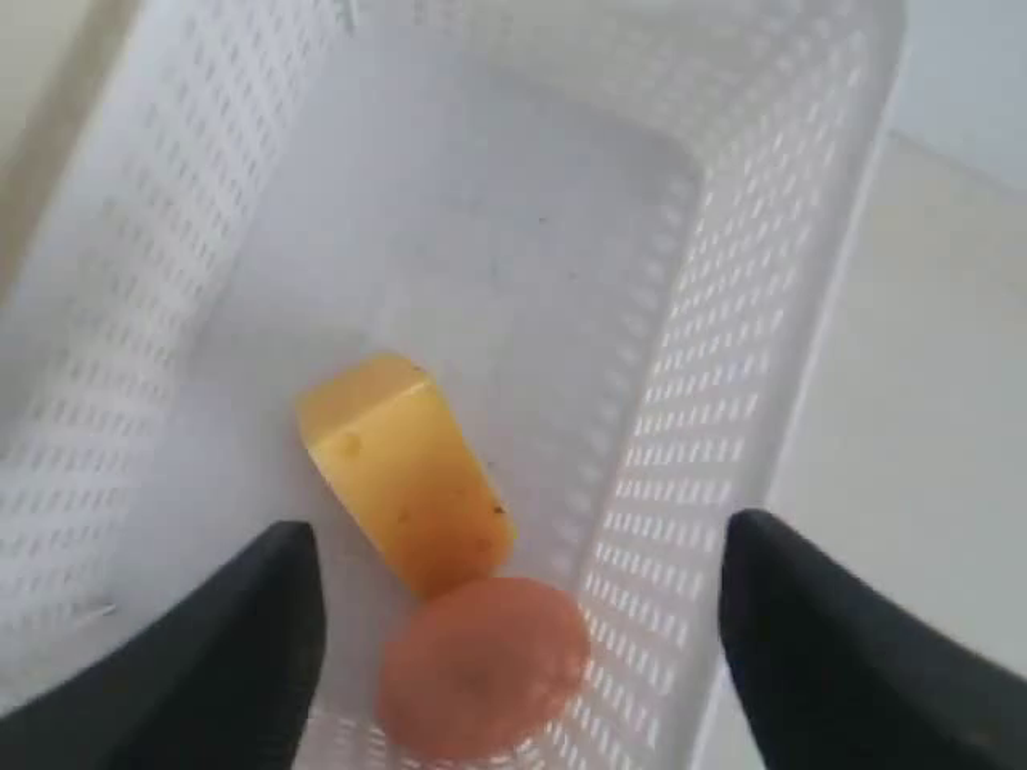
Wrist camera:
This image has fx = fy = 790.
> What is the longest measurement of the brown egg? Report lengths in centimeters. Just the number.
5.5
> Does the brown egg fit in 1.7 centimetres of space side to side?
no
